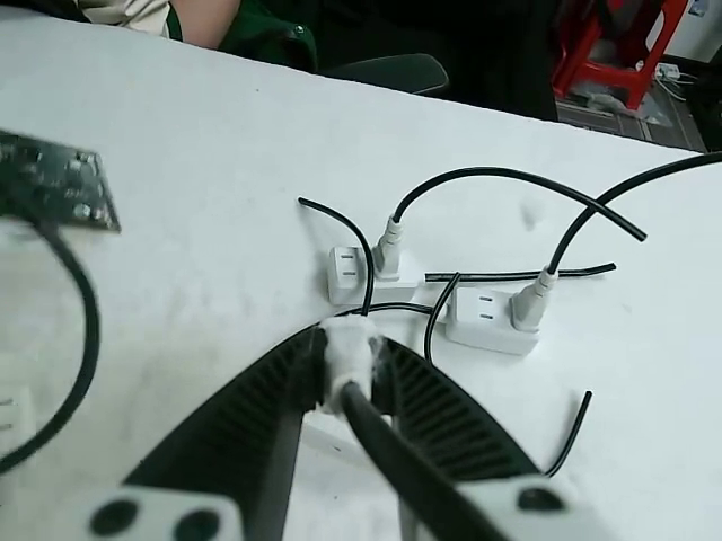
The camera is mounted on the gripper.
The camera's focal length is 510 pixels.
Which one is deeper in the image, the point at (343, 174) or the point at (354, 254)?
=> the point at (343, 174)
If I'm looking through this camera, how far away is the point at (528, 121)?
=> approx. 0.417 metres
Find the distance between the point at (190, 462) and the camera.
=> approx. 0.085 metres
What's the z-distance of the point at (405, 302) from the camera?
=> approx. 0.286 metres
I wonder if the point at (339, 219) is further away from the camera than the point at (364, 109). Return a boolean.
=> false
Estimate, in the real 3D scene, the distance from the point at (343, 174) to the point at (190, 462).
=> approx. 0.289 metres
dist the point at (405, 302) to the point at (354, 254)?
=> approx. 0.039 metres
